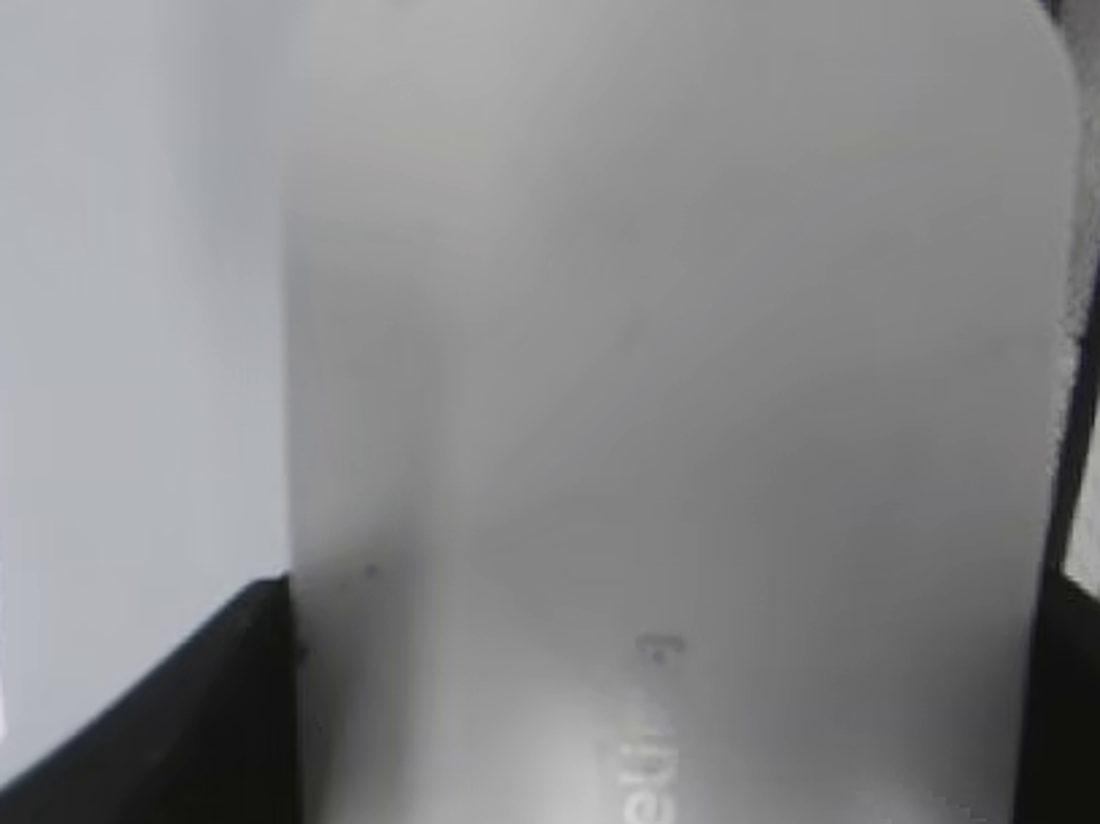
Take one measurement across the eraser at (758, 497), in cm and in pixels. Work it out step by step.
Actual span ≈ 6.1 cm
Edge pixels: (293, 497), (1047, 497)
Span in the image = 1047 - 293 = 754 px
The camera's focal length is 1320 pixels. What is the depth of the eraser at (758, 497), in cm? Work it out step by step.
Depth = focal length · actual span / span in the image = 1320 · 6.1 / 754 = 10.7 cm
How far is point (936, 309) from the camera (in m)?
0.105
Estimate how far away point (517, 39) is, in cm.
10.1
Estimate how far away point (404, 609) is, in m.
0.109
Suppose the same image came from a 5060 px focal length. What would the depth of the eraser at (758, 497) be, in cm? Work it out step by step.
Depth = focal length · actual span / span in the image = 5060 · 6.1 / 754 = 40.9 cm
